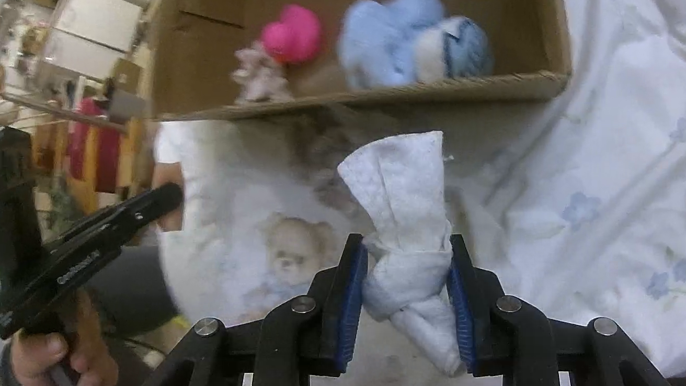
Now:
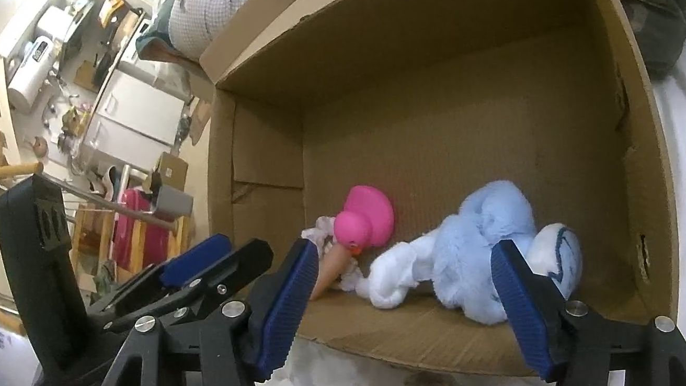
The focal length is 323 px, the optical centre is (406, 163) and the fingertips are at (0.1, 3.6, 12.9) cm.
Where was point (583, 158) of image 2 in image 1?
out of view
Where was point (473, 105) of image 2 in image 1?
out of view
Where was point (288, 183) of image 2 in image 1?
[229, 20]
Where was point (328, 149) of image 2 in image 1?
out of view
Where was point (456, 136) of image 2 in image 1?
out of view
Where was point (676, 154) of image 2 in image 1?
out of view
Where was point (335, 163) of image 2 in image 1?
out of view
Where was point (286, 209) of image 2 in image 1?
[225, 41]
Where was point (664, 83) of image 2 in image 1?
out of view
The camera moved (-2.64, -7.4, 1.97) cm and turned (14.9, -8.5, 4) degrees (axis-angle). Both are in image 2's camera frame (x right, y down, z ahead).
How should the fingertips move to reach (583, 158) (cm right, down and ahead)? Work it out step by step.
Match in image 1: out of view, so can't triangulate
Depth ≈ 17.7 cm
Right of the camera ≈ 10.9 cm
Down from the camera ≈ -0.3 cm
From the fingertips = (right, down, depth) - fingertips = (10.9, -0.3, 17.7) - (0.1, 3.6, 12.9) = (10.8, -3.9, 4.8) cm
Between the fingers? no
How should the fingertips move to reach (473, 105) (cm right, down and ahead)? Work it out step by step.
Match in image 1: out of view, so can't triangulate
Depth ≈ 22.2 cm
Right of the camera = (x - centre x) · depth / focal length = (473 - 406) · 22.2 / 323 = 4.6 cm
Down from the camera = (y - centre y) · depth / focal length = (105 - 163) · 22.2 / 323 = -4.0 cm
From the fingertips = (right, down, depth) - fingertips = (4.6, -4.0, 22.2) - (0.1, 3.6, 12.9) = (4.5, -7.6, 9.3) cm
Between the fingers? no
